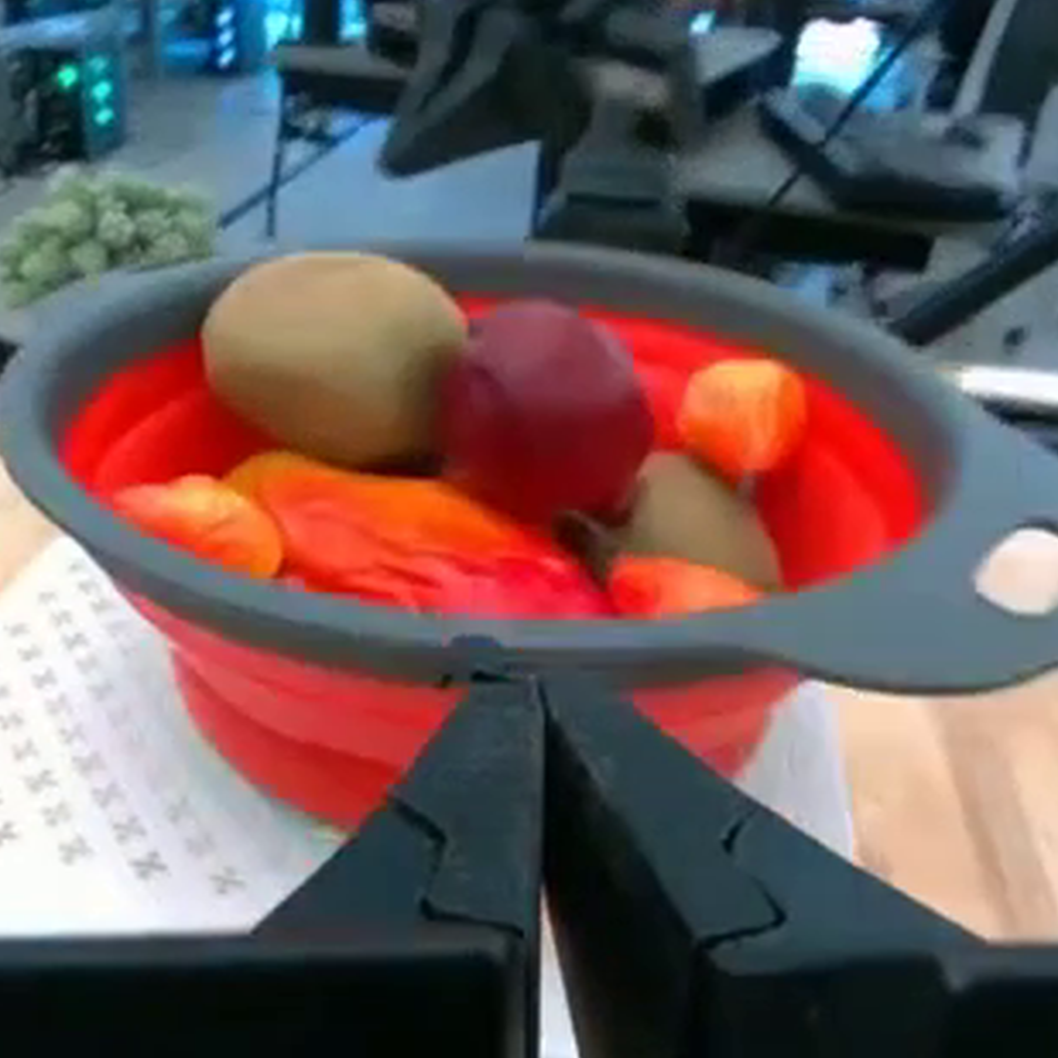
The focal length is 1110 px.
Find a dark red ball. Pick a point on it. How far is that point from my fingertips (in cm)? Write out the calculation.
Where the fingertips would meet: pixel (526, 702), depth ≈ 11.0 cm
Dark red ball: pixel (542, 416), depth ≈ 22.4 cm
Forward = object depth − fingertip depth = 22.4 − 11.0 = 11.4 cm
Right of the fingertips ≈ 1.4 cm
Down from the fingertips ≈ -3.8 cm
Straight-line distance = √(forward² + right² + down²) = √(11.4² + 1.4² + (-3.8)²) = 12.1 cm
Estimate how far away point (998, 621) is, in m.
0.16
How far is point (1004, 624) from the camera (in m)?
0.16
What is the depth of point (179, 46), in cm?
588.2
